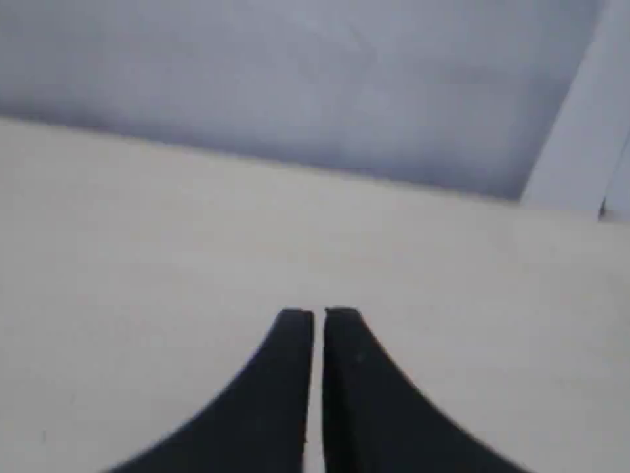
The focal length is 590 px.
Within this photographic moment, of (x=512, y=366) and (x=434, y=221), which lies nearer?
(x=512, y=366)

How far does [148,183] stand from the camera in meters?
0.599

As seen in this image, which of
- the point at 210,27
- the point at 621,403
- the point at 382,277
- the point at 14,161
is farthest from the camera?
the point at 210,27

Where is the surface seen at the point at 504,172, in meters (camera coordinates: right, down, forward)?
(0.238, -0.081, 0.743)

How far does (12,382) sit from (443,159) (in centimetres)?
54.5

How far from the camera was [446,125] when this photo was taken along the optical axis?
28.09 inches

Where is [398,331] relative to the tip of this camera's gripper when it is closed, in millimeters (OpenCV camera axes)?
(64, 51, 341)

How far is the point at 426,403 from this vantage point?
0.269ft

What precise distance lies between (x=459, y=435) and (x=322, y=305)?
0.401 meters

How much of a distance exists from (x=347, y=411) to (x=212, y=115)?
0.662m

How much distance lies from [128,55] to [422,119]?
1.160 feet

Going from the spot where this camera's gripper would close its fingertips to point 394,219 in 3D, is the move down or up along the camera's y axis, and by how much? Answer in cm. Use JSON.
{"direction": "up", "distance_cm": 4.2}

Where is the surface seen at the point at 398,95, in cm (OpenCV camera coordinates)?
(9.9, -16.7, 69.5)

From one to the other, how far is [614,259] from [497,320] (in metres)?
0.224

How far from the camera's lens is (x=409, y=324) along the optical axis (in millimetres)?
471

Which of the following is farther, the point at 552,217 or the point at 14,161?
the point at 552,217

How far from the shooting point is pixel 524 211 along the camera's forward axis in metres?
0.710

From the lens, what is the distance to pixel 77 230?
50.3 cm

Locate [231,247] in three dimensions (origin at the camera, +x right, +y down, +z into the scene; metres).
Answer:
(-0.074, 0.010, 0.524)

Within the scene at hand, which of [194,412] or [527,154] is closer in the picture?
[194,412]

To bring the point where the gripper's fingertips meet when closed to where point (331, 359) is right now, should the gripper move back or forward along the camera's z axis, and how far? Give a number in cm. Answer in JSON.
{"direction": "back", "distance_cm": 2.1}

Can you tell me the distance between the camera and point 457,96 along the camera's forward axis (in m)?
0.696

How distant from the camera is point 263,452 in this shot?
66mm

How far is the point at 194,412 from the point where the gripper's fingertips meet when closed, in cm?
26.0

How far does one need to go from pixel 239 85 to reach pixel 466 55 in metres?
0.266

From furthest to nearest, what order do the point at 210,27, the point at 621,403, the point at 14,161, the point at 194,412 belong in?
the point at 210,27 > the point at 14,161 > the point at 621,403 > the point at 194,412

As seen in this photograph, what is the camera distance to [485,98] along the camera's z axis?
69.7 centimetres
